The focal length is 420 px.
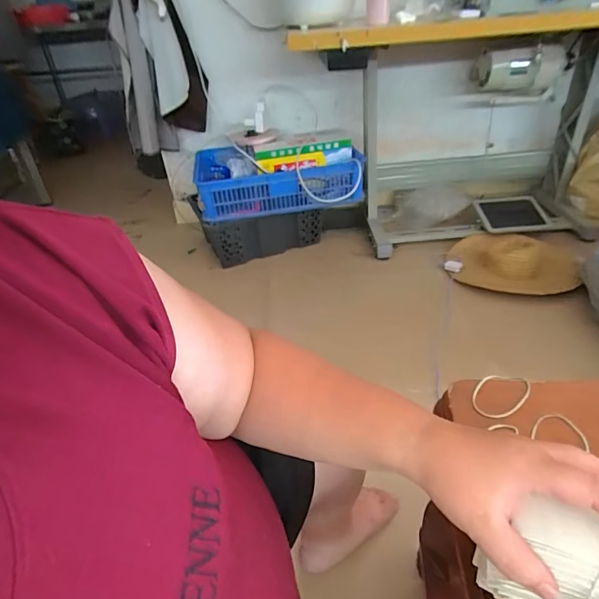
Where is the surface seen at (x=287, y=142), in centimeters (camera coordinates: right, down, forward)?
(-4.3, -55.9, 150.2)

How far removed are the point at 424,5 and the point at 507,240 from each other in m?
0.791

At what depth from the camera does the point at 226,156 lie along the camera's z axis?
1595 millimetres

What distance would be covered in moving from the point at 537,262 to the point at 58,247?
4.733ft

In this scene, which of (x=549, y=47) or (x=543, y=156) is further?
(x=543, y=156)

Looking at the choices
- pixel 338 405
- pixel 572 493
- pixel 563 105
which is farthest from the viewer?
pixel 563 105

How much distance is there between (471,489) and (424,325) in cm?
128.5

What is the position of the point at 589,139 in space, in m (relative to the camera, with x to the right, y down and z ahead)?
(1.071, -0.589, 1.561)

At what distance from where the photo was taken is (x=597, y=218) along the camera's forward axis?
1677 mm

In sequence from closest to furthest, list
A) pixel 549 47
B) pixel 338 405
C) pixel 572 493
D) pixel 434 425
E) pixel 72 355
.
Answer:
pixel 72 355 < pixel 572 493 < pixel 434 425 < pixel 338 405 < pixel 549 47

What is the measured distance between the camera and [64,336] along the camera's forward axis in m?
0.199

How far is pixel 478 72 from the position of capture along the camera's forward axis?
155.4 cm

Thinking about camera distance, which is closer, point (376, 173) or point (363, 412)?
point (363, 412)

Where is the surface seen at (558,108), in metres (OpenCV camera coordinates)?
(0.987, -0.728, 1.613)

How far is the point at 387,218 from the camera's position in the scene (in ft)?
6.100

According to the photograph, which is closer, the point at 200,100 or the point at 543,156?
the point at 200,100

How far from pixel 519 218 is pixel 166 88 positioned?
1.342m

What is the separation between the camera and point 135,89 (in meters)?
1.404

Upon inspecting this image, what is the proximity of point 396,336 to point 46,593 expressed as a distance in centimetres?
147.9

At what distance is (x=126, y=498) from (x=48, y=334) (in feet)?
0.281

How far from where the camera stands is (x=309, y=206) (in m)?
1.442

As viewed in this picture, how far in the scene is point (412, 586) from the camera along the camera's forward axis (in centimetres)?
71.6

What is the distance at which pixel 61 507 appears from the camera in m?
0.186
